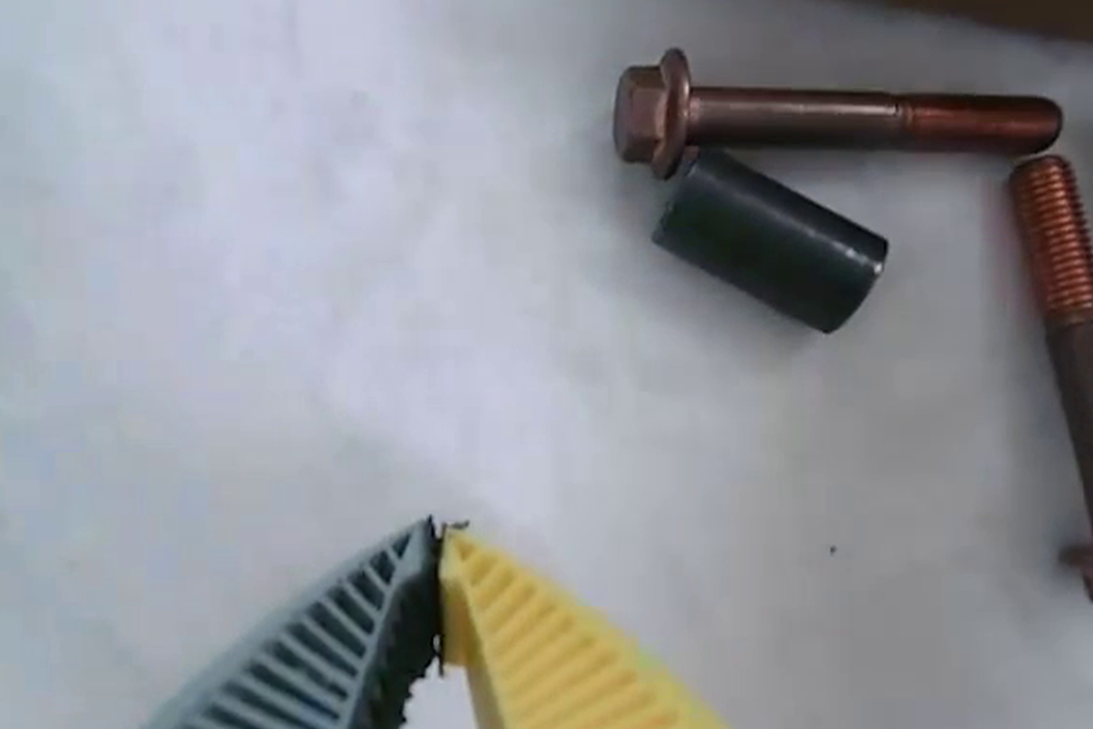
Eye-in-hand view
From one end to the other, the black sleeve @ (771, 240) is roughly 3.5 cm.
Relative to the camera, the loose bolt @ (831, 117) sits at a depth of 14.7 cm.
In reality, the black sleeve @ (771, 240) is 1.8 cm wide.
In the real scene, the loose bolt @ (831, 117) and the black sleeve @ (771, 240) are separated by 2.6 cm, point to point.
